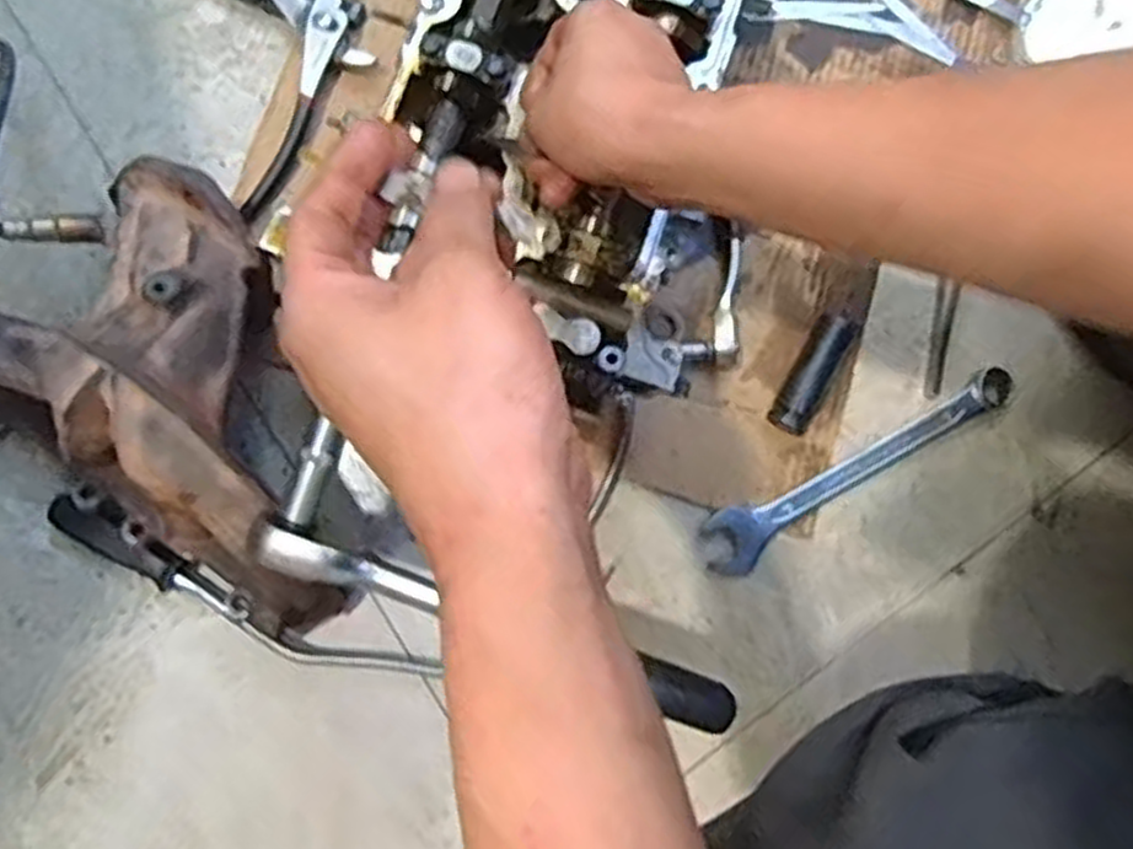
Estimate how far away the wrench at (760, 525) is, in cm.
58.4
